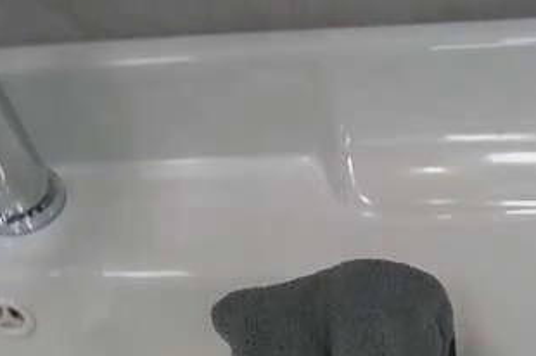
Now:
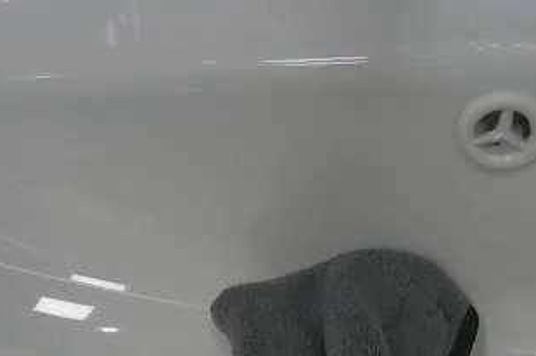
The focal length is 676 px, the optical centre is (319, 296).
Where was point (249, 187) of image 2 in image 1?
out of view
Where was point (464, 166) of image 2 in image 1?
out of view
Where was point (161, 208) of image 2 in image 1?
out of view
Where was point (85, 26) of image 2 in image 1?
out of view
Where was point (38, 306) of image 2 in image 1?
out of view
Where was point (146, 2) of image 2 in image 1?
out of view
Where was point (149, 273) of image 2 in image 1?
out of view
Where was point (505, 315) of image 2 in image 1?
out of view
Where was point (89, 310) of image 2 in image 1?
out of view
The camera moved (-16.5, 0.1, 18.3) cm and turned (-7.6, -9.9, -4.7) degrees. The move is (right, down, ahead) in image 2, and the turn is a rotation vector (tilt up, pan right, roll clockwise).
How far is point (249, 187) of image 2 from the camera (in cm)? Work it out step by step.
Same point in image 1: out of view, so can't triangulate
Estimated depth: about 25.4 cm
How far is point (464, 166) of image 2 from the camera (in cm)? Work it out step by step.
Same point in image 1: out of view, so can't triangulate
Estimated depth: about 23.1 cm
